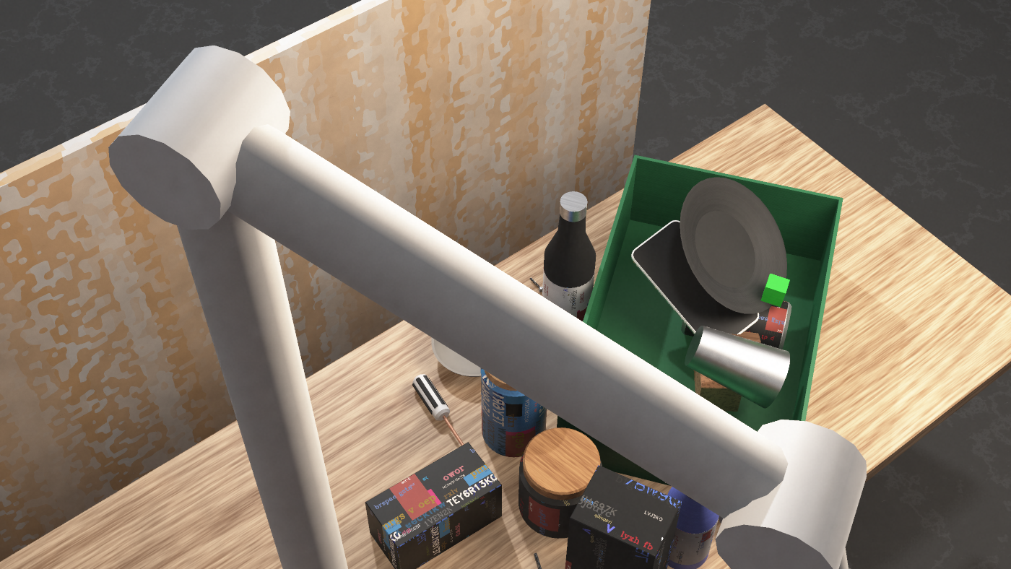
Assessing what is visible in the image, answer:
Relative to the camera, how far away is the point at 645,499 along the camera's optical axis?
129.6 cm

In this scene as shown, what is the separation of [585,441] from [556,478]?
5.5cm

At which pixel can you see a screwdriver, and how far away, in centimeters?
(433, 401), 153.7 centimeters

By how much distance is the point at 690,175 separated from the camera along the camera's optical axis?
5.388ft

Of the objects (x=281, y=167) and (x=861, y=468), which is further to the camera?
(x=861, y=468)

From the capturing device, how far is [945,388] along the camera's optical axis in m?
1.578

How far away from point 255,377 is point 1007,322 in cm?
110.0

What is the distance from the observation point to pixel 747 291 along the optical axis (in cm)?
155.8

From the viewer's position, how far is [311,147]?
172.2 cm

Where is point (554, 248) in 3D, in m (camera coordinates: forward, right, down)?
(1.500, 0.055, -0.041)

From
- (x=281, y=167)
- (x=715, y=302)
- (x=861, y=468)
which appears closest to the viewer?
(x=281, y=167)

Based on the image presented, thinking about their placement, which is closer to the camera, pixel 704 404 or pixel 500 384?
pixel 704 404

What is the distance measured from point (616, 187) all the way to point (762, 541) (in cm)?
158.4

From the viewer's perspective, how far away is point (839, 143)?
2.822m

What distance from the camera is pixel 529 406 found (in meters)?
1.432

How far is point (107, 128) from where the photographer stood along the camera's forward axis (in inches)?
58.85

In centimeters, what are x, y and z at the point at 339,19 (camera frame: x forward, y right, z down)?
(161.3, -20.3, -32.5)

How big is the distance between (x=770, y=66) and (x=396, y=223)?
2.379 m

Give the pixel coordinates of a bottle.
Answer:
(570, 259)
